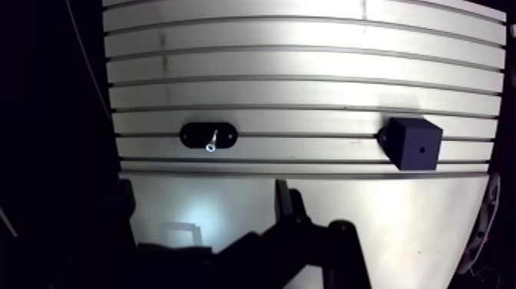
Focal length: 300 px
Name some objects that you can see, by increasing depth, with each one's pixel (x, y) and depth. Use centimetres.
dark blue box: [410, 144]; 43.0 cm
small metal peg: [210, 147]; 47.4 cm
black oval plate: [193, 135]; 51.0 cm

